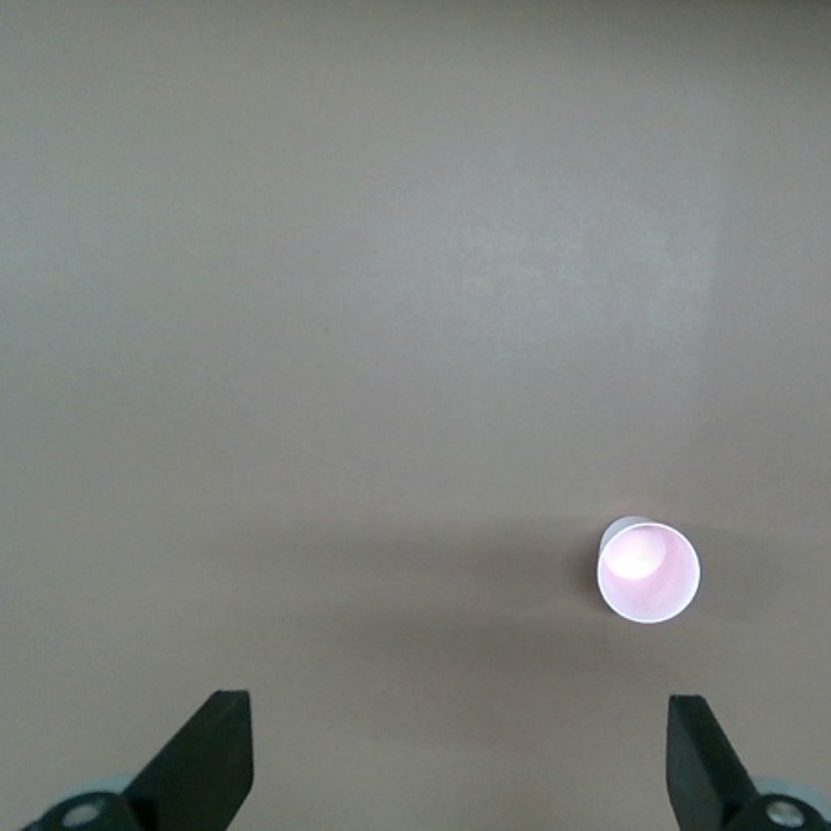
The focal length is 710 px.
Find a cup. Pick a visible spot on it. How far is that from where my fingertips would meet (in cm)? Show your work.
Where the fingertips would meet: pixel (463, 710), depth ≈ 16.4 cm
Cup: pixel (648, 573), depth ≈ 60.9 cm
Forward = object depth - fingertip depth = 60.9 - 16.4 = 44.5 cm
Right of the fingertips ≈ 13.2 cm
Down from the fingertips ≈ 4.9 cm
Total distance = sqrt(forward^2 + right^2 + down^2) = sqrt(44.5^2 + 13.2^2 + 4.9^2) = 46.7 cm
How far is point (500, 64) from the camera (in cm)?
56.8
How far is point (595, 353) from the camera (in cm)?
59.1
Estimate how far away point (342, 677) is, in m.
0.626
